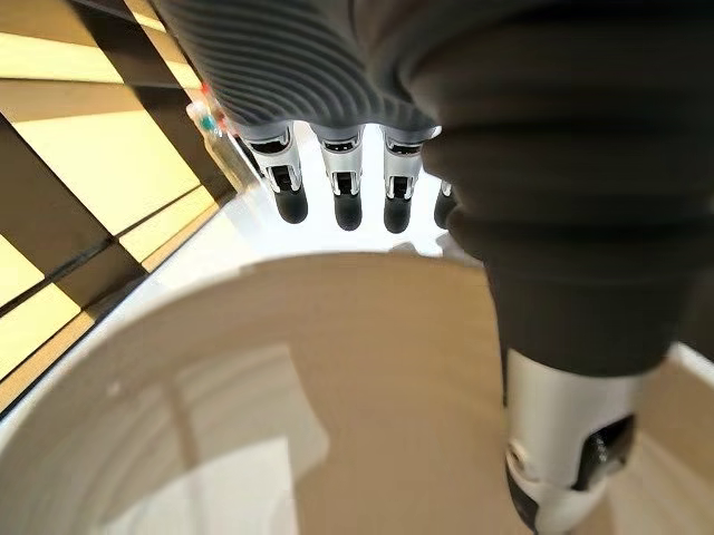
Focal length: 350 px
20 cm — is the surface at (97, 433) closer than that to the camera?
Yes
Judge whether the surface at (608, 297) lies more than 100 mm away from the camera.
No
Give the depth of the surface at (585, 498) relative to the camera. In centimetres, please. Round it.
8 cm
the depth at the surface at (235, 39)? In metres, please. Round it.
0.07 m
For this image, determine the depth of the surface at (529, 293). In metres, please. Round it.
0.06 m
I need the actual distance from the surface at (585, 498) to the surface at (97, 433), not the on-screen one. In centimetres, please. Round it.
15 cm
